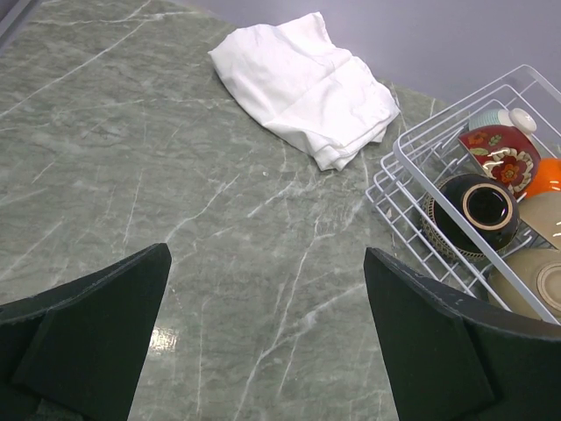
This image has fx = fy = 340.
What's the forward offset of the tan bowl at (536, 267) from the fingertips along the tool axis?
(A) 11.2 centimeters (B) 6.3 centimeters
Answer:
(A) 11.2 centimeters
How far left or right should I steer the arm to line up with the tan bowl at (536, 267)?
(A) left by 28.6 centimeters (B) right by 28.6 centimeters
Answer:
(B) right by 28.6 centimeters
